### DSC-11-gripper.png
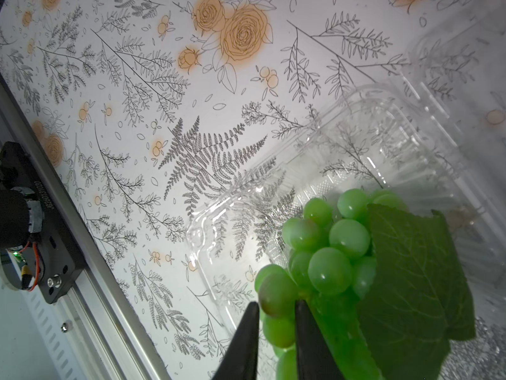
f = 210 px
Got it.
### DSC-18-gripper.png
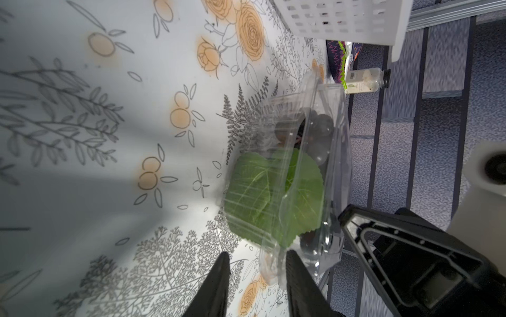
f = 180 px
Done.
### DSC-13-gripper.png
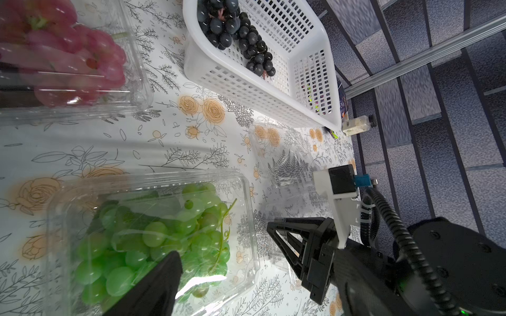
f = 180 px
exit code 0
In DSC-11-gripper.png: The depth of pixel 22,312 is 29.8 cm.
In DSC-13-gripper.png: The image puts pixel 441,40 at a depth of 59.9 cm.
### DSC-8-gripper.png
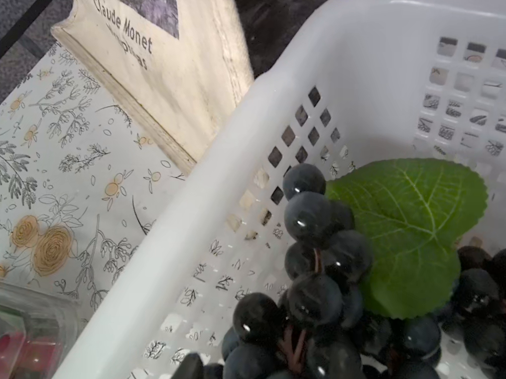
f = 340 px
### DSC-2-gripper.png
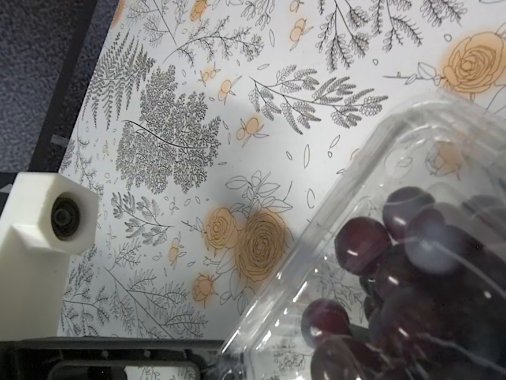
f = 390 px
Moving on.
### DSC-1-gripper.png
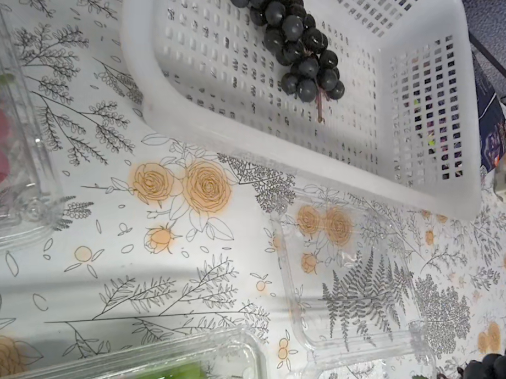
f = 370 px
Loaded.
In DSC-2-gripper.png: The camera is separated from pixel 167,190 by 32.0 cm.
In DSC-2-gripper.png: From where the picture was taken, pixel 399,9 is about 20.4 cm away.
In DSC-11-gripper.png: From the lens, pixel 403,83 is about 12.8 cm away.
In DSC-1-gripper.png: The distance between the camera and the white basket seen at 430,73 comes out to 41.9 cm.
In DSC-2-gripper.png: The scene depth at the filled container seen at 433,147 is 17.1 cm.
